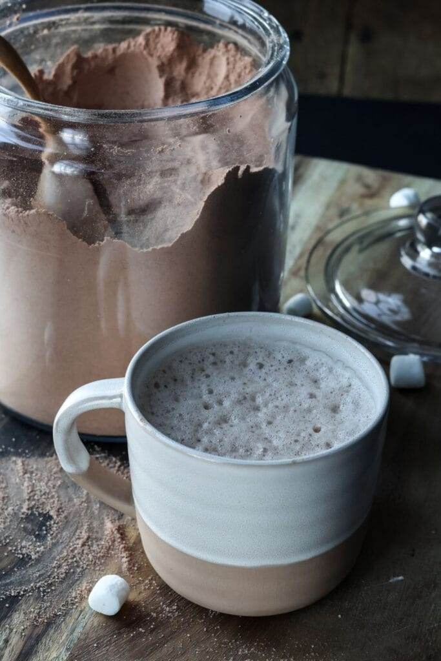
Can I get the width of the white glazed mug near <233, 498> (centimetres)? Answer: 9.9 cm
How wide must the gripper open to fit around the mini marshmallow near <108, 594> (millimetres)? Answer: 12 mm
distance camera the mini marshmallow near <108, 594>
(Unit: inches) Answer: 18.1 in
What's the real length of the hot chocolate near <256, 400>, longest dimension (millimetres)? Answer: 80 mm
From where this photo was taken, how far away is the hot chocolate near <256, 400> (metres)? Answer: 0.457 m
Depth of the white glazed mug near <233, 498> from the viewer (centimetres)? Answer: 42.2 cm
